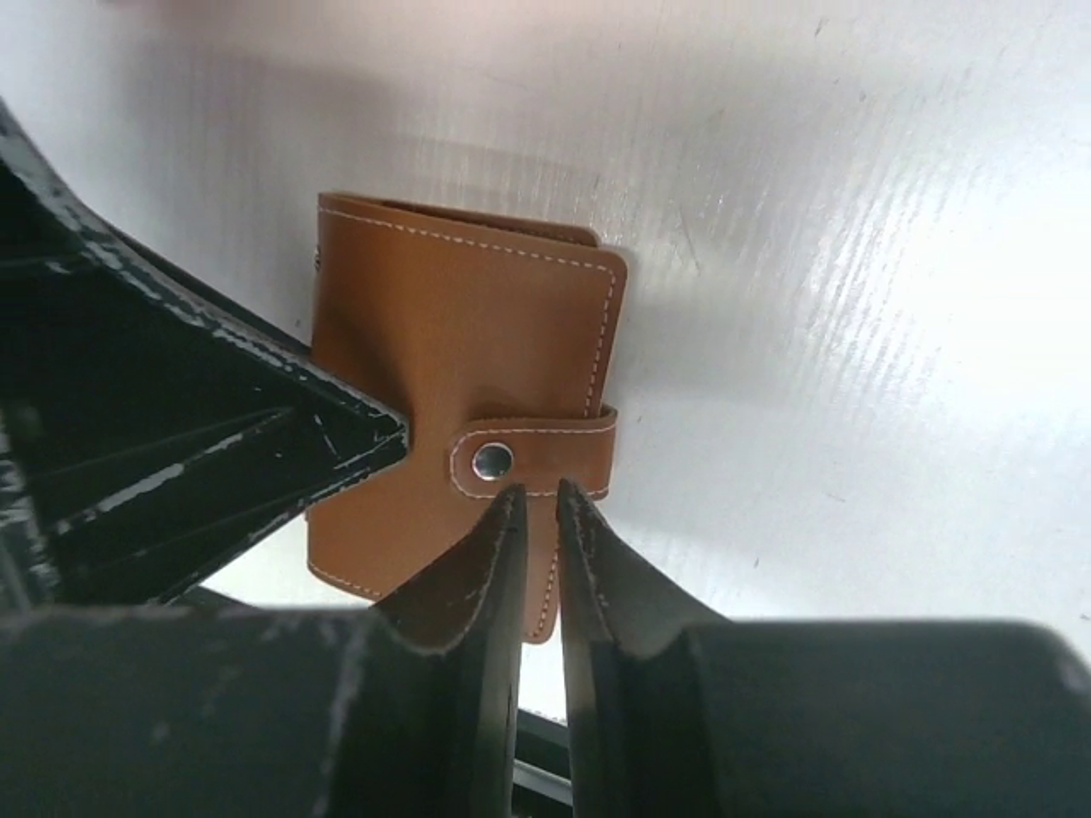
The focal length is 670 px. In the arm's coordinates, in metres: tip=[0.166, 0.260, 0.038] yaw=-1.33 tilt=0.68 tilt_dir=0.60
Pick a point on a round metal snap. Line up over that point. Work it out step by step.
Round metal snap: pixel (491, 457)
Spot straight below the gripper: (558, 475)
Gap right in the image ≈ -0.015 m
Gap up in the image ≈ 0.005 m
Image right, in the arm's axes = (cos(yaw), sin(yaw)) = (cos(-1.33), sin(-1.33)) = (0.238, -0.971)
Image up, in the arm's axes = (-sin(yaw), cos(yaw)) = (0.971, 0.238)
Move = gap right × image right + gap up × image up = -0.015 × (0.238, -0.971) + 0.005 × (0.971, 0.238) = (0.001, 0.016) m
New position = tip + move = (0.166, 0.260) + (0.001, 0.016) = (0.167, 0.276) m
Distance to move = √(0.001² + 0.016²) = 0.016 m
Lined up before the move (within 0.02 m)? 0.016 < 0.02, so yes
